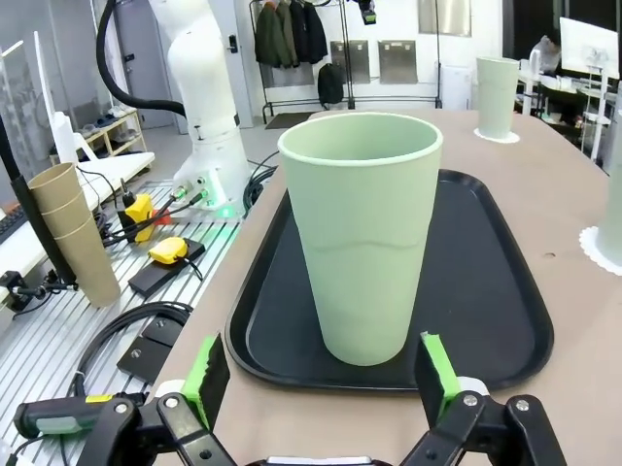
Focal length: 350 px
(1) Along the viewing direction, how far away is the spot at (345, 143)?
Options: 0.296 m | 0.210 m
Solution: 0.210 m
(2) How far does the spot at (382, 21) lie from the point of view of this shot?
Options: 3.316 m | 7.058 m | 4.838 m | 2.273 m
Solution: 3.316 m
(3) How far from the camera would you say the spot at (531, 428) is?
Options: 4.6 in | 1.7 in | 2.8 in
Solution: 2.8 in
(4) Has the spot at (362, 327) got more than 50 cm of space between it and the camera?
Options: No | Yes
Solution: No
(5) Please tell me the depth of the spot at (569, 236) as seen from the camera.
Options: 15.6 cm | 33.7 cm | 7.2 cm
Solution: 33.7 cm
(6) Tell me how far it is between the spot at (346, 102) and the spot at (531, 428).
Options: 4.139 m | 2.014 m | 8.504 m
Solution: 4.139 m
